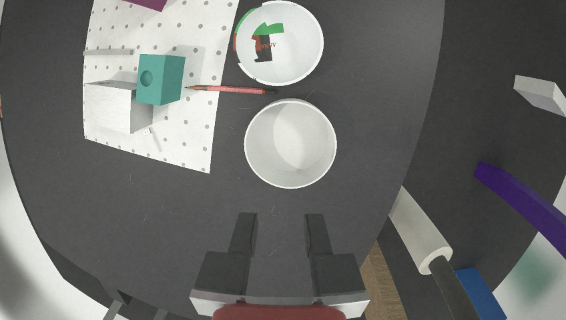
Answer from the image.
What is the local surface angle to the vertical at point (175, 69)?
About 0 degrees.
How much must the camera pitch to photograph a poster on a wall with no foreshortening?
About 68 degrees.
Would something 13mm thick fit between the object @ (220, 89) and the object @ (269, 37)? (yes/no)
Yes.
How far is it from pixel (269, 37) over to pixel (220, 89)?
About 90mm.
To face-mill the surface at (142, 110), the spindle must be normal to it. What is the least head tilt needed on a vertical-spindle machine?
About 90 degrees.
